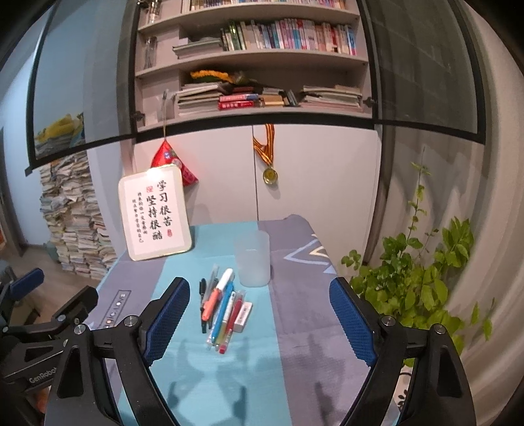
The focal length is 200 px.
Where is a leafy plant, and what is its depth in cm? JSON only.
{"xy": [422, 282], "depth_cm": 44.2}
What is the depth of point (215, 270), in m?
0.440
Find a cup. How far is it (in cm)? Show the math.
Location: (253, 259)
Edges: (235, 259), (270, 258)
Apparent span = sqrt((270 - 235)^2 + (259 - 258)^2) = 35 px
Actual span: about 6.5 cm
Depth = focal length * actual span / apparent span = 200 * 6.5 / 35 = 37.1 cm
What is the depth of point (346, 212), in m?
0.832
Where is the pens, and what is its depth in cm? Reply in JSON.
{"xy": [221, 310], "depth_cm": 32.4}
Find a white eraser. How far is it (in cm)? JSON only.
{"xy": [243, 313], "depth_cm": 32.4}
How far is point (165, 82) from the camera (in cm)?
64.7
